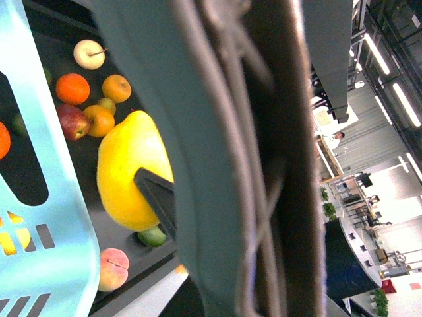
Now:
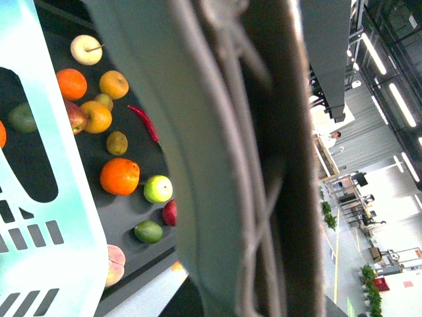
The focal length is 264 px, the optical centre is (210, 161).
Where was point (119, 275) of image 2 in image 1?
[122, 278]
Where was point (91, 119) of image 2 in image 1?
[94, 123]
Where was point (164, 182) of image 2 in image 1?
hidden
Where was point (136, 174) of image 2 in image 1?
hidden
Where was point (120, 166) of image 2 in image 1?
hidden
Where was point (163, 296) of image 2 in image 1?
on the gripper
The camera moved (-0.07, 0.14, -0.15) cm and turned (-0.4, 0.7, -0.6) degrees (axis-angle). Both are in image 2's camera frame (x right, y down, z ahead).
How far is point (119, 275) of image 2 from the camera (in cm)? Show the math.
Same point in image 1: (122, 278)
Lens distortion: small
With the camera's turn undone = (122, 278) rotated by (0.4, -0.7, 0.6) degrees = (117, 275)
Shift in x = 117 - 119 = -2 px, too small to triangulate
Depth ≈ 51.1 cm
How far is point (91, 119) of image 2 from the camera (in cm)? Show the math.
Same point in image 1: (94, 123)
Lens distortion: small
With the camera's turn undone = (94, 123) rotated by (0.4, -0.7, 0.6) degrees = (90, 120)
Shift in x = 90 - 91 = -1 px, too small to triangulate
Depth ≈ 61.0 cm
